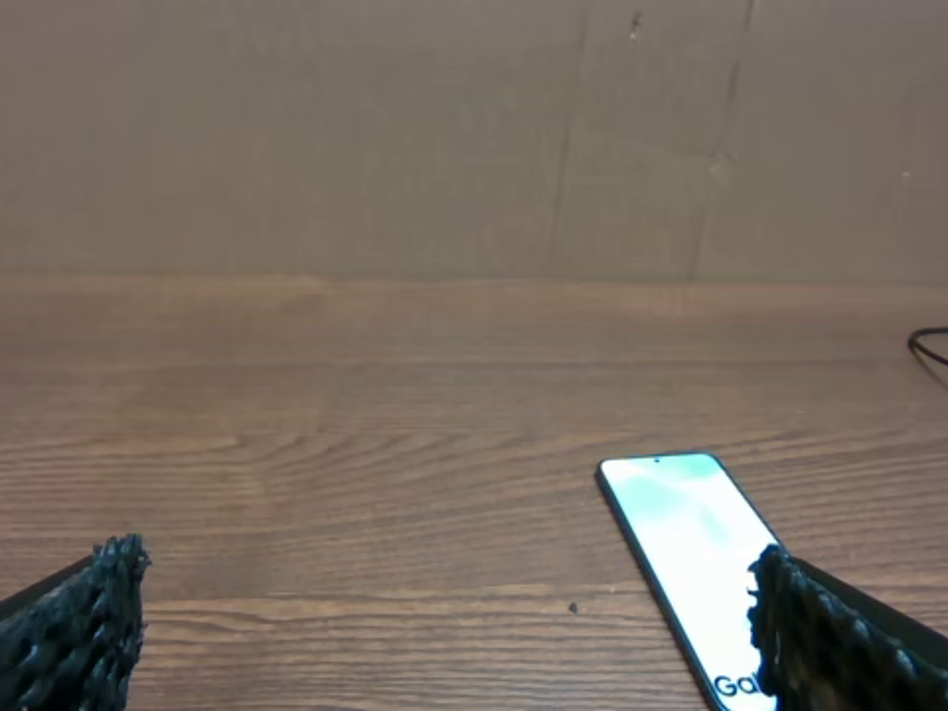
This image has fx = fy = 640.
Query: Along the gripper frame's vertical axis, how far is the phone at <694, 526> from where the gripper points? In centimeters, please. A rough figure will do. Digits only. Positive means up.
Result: -15
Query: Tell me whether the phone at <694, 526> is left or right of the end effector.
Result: right
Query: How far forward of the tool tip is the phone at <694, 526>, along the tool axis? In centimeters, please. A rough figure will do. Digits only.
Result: 19
